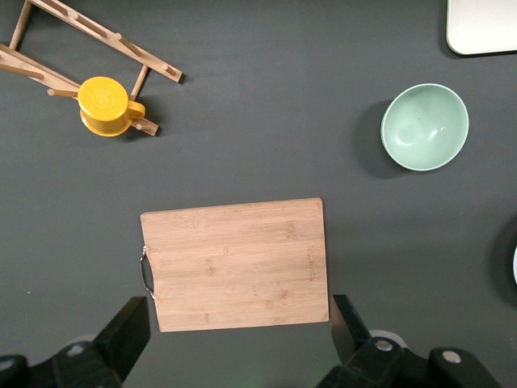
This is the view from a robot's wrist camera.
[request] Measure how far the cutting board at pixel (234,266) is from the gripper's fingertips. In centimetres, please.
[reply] 42 cm
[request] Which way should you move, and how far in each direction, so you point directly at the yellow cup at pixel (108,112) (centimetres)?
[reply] Left: 21 cm, up: 16 cm
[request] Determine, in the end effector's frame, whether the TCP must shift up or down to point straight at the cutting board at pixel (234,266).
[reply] Down
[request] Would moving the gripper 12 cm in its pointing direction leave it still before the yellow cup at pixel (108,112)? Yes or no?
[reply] Yes
